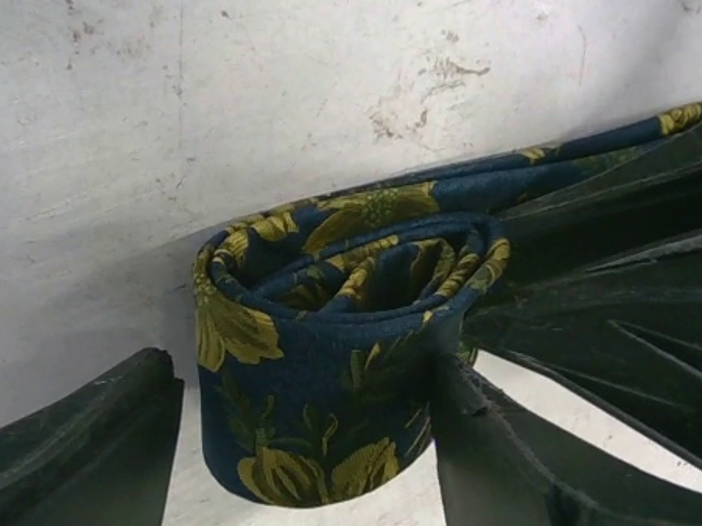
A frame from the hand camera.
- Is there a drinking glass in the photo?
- No, there isn't.
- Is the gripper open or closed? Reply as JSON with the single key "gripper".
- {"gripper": "open"}
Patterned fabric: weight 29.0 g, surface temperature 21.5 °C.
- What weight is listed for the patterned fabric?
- 29.0 g
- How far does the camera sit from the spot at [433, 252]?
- 0.162 m
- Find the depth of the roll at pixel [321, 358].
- 0.127 m
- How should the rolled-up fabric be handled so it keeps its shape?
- Hold it gently around the outside so that the coil doesn't unwind or get crushed.
